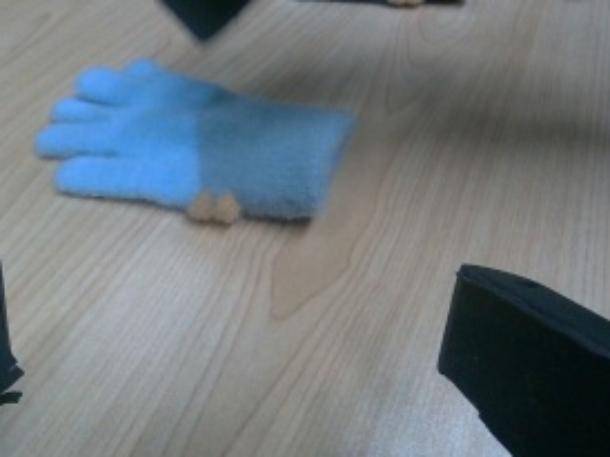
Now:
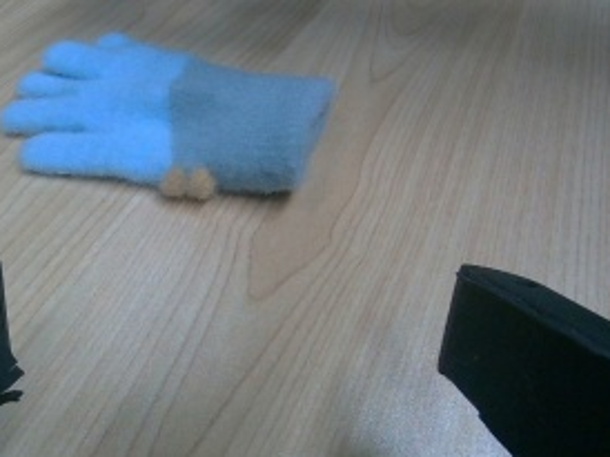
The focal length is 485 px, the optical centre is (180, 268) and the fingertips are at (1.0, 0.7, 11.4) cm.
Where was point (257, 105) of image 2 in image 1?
[280, 136]
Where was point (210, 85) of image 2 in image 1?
[235, 115]
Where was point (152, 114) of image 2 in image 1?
[180, 141]
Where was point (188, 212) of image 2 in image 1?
[213, 235]
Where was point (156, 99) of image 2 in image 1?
[184, 127]
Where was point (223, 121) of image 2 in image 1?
[248, 150]
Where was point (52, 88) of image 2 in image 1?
[85, 113]
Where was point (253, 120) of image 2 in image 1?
[276, 149]
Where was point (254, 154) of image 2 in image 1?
[278, 182]
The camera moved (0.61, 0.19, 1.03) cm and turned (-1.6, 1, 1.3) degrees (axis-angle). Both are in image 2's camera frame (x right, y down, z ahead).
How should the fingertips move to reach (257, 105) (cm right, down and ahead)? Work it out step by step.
Same point in image 1: (280, 136)
Lens distortion: small
Corrected for the turn = (280, 136) rotated by (1.6, -1, -1.3) degrees = (269, 120)
Disparity in y = 120 - 105 = 15 px
Pixels from centre = 120 - 268 = -148 px
Depth = (focal length * move down - pixels from centre * move ahead) / disparity = (485 * 0.19 - (-148) * 1.03) / 15 = (92.15 - (-152.44)) / 15 = 244.59 / 15 = 16.3 cm
Right of the camera = (x - centre x) * depth / focal length = (257 - 180) * 16.3 / 485 = 2.6 cm
Down from the camera = (y - centre y) * depth / focal length = (105 - 268) * 16.3 / 485 = -5.5 cm
From the fingertips = (right, down, depth) - fingertips = (2.6, -5.5, 16.3) - (1.0, 0.7, 11.4) = (1.6, -6.2, 4.9) cm
Would closing now pinch that exact spot? no
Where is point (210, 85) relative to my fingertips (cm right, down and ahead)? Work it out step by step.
Same point in image 1: (235, 115)
Lens distortion: small
Corrected for the turn = (235, 115) rotated by (1.6, -1, -1.3) degrees = (223, 99)
Disparity in y = 99 - 85 = 14 px
Pixels from centre = 99 - 268 = -169 px
Depth = (focal length * move down - pixels from centre * move ahead) / disparity = (485 * 0.19 - (-169) * 1.03) / 14 = (92.15 - (-174.07)) / 14 = 266.22 / 14 = 19.0 cm
Right of the camera = (x - centre x) * depth / focal length = (210 - 180) * 19.0 / 485 = 1.2 cm
Down from the camera = (y - centre y) * depth / focal length = (85 - 268) * 19.0 / 485 = -7.2 cm
From the fingertips = (right, down, depth) - fingertips = (1.2, -7.2, 19.0) - (1.0, 0.7, 11.4) = (0.2, -7.9, 7.6) cm
Would closing now pinch that exact spot? no
